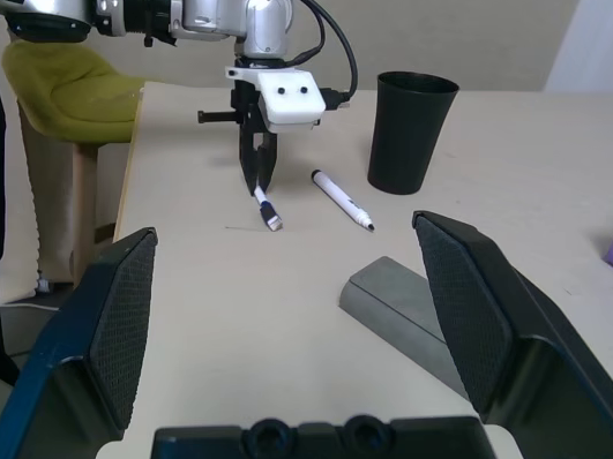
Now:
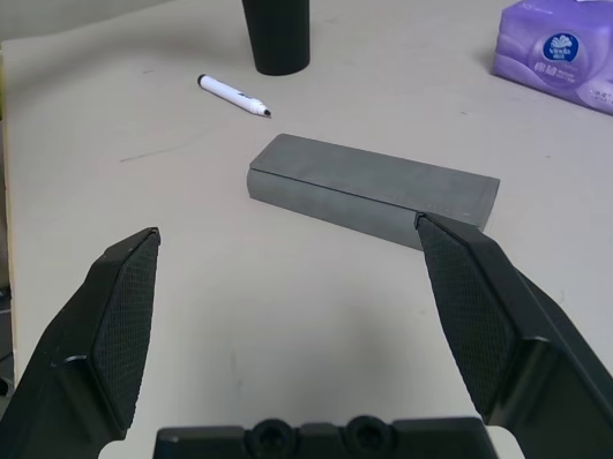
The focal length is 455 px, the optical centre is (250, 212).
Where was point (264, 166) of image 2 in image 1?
[363, 284]
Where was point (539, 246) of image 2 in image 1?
out of view
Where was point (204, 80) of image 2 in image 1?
[318, 176]
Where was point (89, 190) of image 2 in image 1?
[190, 246]
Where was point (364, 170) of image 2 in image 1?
hidden
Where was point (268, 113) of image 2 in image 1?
[372, 228]
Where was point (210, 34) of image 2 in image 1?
[331, 131]
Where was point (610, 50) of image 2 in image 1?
out of view
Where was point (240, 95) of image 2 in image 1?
[350, 201]
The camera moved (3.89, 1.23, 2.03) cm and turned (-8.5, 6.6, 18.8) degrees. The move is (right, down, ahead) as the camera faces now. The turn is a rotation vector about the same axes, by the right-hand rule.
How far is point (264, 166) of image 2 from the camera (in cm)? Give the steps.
Match in image 1: (363, 284)
Lens distortion: small
With the camera's turn undone = (363, 284) rotated by (8.5, -6.6, -18.8) degrees = (315, 186)
Shift in x = 315 - 264 = 51 px
Pixels from centre = 315 - 250 = 65 px
Depth = (focal length × move right - pixels from centre × move ahead) / shift = (455 × 3.89 - 65 × 2.03) / 51 = (1769.95 - 131.95) / 51 = 1638 / 51 = 32.1 cm
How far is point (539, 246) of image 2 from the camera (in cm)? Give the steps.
Match in image 1: out of view, so can't triangulate
Estimated depth ≈ 26.5 cm
